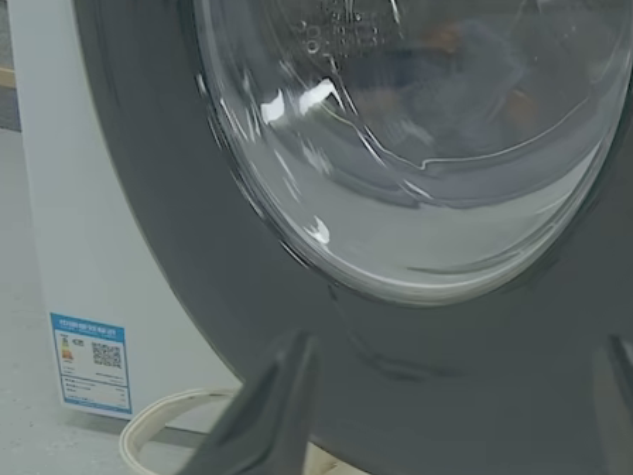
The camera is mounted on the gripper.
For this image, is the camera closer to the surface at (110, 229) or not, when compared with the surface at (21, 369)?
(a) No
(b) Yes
b
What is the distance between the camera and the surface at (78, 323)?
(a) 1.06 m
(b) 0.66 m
b
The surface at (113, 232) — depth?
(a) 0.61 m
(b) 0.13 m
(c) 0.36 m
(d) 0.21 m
a
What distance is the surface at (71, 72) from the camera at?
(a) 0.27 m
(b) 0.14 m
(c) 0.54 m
c
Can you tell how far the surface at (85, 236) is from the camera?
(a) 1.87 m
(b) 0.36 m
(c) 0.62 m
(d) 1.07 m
c
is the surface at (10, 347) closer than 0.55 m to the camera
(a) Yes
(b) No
b
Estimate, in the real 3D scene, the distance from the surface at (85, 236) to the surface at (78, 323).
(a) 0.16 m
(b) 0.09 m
b
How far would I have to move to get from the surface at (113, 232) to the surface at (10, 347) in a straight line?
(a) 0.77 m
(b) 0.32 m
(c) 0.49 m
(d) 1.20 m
b
